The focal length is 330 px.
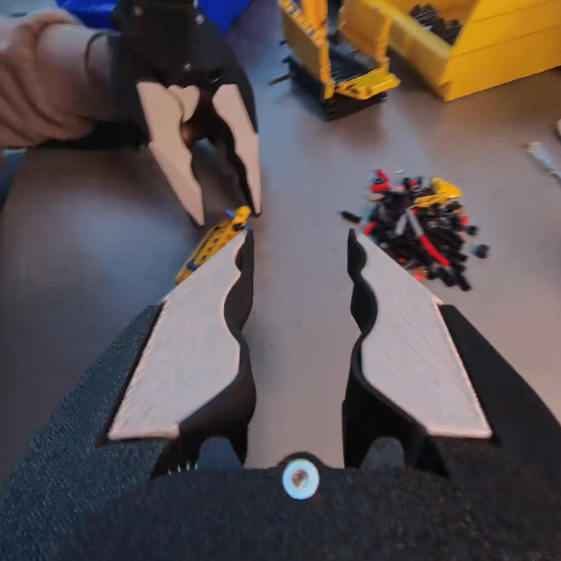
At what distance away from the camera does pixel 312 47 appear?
282mm

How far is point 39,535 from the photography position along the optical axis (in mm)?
53

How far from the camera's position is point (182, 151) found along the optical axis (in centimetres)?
23.1

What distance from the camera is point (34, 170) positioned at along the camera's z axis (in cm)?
34.6

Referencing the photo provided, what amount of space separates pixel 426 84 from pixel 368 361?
37.6 centimetres

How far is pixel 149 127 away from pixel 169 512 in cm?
23.0

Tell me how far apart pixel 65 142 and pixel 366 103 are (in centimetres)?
31.7

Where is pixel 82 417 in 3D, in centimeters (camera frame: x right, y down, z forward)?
(-3.8, 2.6, 6.9)

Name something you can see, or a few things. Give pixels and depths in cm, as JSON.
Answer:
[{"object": "yellow bin", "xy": [528, 2], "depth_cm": 24.8}, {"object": "partly built yellow model", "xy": [337, 52], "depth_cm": 34.5}]

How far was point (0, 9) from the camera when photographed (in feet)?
8.080

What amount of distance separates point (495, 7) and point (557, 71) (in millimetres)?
149

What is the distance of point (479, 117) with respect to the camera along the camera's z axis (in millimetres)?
303

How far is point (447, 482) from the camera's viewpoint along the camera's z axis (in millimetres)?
51

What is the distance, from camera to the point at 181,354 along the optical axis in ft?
0.264

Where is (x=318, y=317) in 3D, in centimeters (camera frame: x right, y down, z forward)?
(2.7, 2.5, 22.5)
